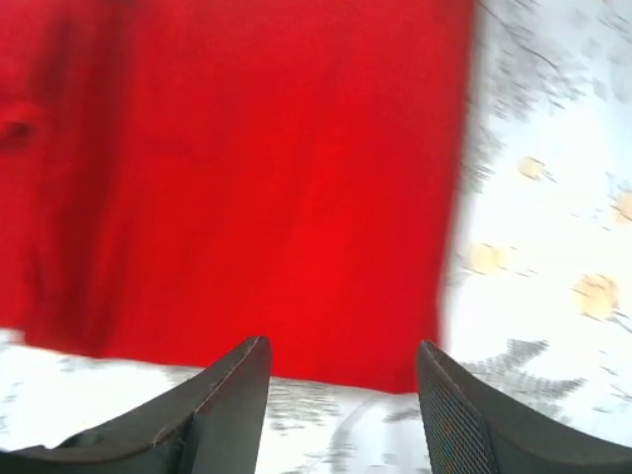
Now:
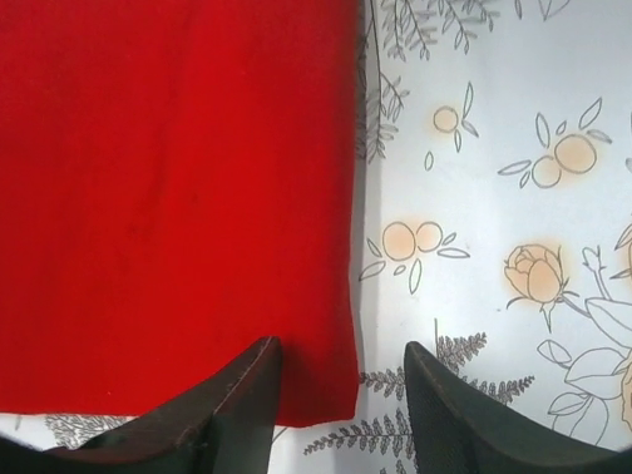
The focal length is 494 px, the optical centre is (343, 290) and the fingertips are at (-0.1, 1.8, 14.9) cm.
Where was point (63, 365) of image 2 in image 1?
[195, 326]
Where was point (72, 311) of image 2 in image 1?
[208, 284]
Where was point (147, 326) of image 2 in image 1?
[270, 303]
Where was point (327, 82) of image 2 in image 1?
[443, 129]
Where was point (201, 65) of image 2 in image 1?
[342, 105]
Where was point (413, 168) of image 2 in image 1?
[501, 203]
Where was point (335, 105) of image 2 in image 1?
[447, 148]
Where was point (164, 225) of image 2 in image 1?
[296, 224]
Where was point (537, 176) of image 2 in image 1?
[601, 220]
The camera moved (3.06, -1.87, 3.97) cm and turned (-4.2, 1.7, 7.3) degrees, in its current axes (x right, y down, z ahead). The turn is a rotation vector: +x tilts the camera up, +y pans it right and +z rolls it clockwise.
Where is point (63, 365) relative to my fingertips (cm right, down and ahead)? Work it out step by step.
In image 1: (195, 326)
Lens distortion: small
Without the rotation = (195, 326) rotated by (4.2, -1.7, -7.3) degrees = (183, 310)
Parallax in x = 183 - 63 = 120 px
Pixels from centre = 183 - 343 = -160 px
Depth = (focal length * move right - pixels from centre * move ahead) / parallax = (494 * 3.06 - (-160) * 3.97) / 120 = (1511.64 - (-635.2)) / 120 = 2146.84 / 120 = 17.9 cm
Right of the camera = (x - centre x) * depth / focal length = (63 - 343) * 17.9 / 494 = -10.1 cm
Down from the camera = (y - centre y) * depth / focal length = (365 - 290) * 17.9 / 494 = 2.7 cm
From the fingertips = (right, down, depth) - fingertips = (-10.1, 2.7, 17.9) - (-0.1, 1.8, 14.9) = (-10.0, 0.9, 3.0) cm
Would the fingertips close on that exact spot? no
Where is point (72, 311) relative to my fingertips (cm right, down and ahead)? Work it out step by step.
In image 1: (208, 284)
Lens distortion: small
Without the rotation = (208, 284) rotated by (4.2, -1.7, -7.3) degrees = (190, 266)
Parallax in x = 190 - 72 = 118 px
Pixels from centre = 190 - 343 = -153 px
Depth = (focal length * move right - pixels from centre * move ahead) / parallax = (494 * 3.06 - (-153) * 3.97) / 118 = (1511.64 - (-607.41)) / 118 = 2119.05 / 118 = 18.0 cm
Right of the camera = (x - centre x) * depth / focal length = (72 - 343) * 18.0 / 494 = -9.9 cm
Down from the camera = (y - centre y) * depth / focal length = (311 - 290) * 18.0 / 494 = 0.8 cm
From the fingertips = (right, down, depth) - fingertips = (-9.9, 0.8, 18.0) - (-0.1, 1.8, 14.9) = (-9.8, -1.0, 3.1) cm
Would the fingertips close on that exact spot? no
